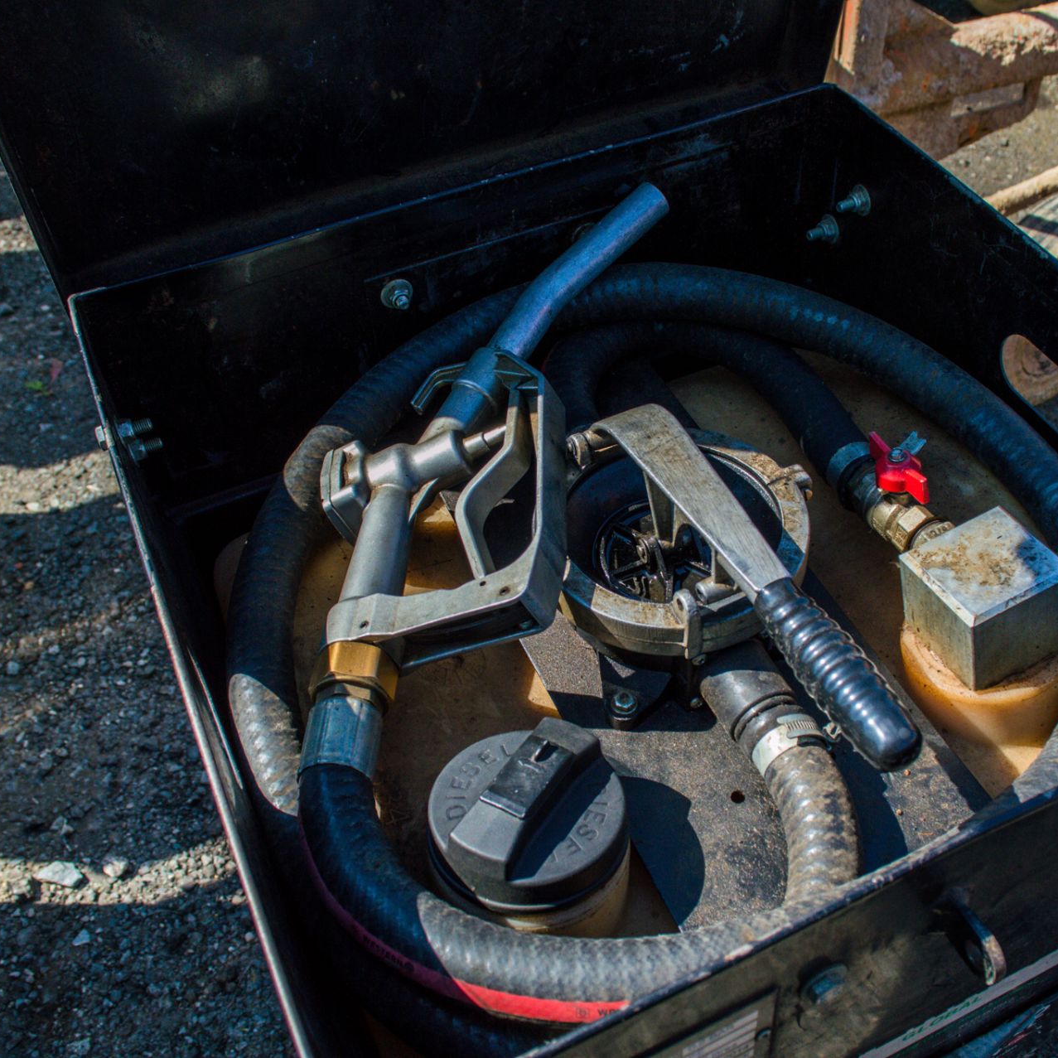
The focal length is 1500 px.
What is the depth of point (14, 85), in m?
0.84
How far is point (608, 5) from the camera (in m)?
0.98
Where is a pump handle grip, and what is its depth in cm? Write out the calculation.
Location: (839, 677)
Opposite edges: (766, 586), (908, 762)
Apparent size = sqrt((908 - 766)**2 + (762 - 586)**2) = 226 px
Physical size ~ 10.0 cm
Depth = focal length * physical size / apparent size = 1500 * 10.0 / 226 = 66.4 cm
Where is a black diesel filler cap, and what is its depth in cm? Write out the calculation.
Location: (529, 819)
Opposite edges: (431, 857), (621, 785)
Apparent size = sqrt((621 - 431)**2 + (857 - 785)**2) = 203 px
Physical size ~ 9.3 cm
Depth = focal length * physical size / apparent size = 1500 * 9.3 / 203 = 68.7 cm
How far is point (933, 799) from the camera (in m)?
0.75
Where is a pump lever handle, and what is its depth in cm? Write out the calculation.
Location: (763, 582)
Opposite edges: (623, 414), (910, 760)
Apparent size = sqrt((910 - 623)**2 + (760 - 414)**2) = 450 px
Physical size ~ 20.9 cm
Depth = focal length * physical size / apparent size = 1500 * 20.9 / 450 = 69.7 cm
